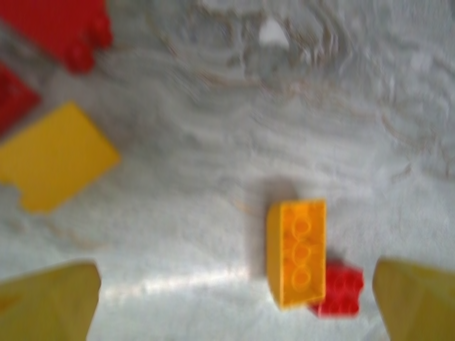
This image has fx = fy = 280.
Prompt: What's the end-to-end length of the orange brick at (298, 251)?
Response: 65mm

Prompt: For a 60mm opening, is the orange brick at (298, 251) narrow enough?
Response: yes

